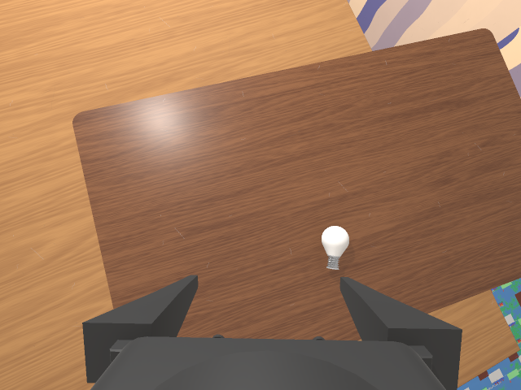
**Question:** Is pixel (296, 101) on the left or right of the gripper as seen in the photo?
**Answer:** Right.

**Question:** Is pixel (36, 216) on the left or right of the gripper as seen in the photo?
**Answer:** Left.

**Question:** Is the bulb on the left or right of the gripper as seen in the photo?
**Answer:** Right.

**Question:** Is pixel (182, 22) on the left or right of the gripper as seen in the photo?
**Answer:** Left.

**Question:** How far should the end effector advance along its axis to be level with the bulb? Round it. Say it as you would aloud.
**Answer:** Five inches.

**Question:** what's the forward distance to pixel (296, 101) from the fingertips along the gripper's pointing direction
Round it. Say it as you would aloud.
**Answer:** Seven inches.

